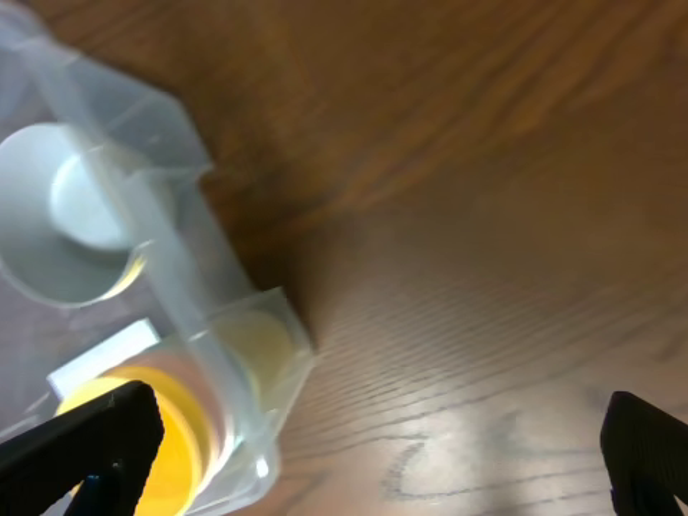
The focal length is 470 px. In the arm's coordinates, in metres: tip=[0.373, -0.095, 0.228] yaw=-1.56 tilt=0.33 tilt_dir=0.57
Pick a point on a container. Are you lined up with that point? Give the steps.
Container: pixel (7, 83)
Going straight down, the gripper lands at: (437, 257)
Offset right in the picture ≈ -0.248 m
Offset up in the picture ≈ 0.108 m
Picture right, in the arm's axes = (cos(yaw), sin(yaw)) = (cos(-1.56), sin(-1.56)) = (0.011, -1.000)
Picture up, in the arm's axes = (-sin(yaw), cos(yaw)) = (1.000, 0.011)
Move = offset right * picture right + offset up * picture up = -0.248 * (0.011, -1.000) + 0.108 * (1.000, 0.011) = (0.105, 0.249) m
New position = tip + move = (0.373, -0.095) + (0.105, 0.249) = (0.478, 0.154) m
Length of the move = sqrt(0.105^2 + 0.249^2) = 0.270 m
Lined up (within 0.02 m)? 0.270 >= 0.02, so no
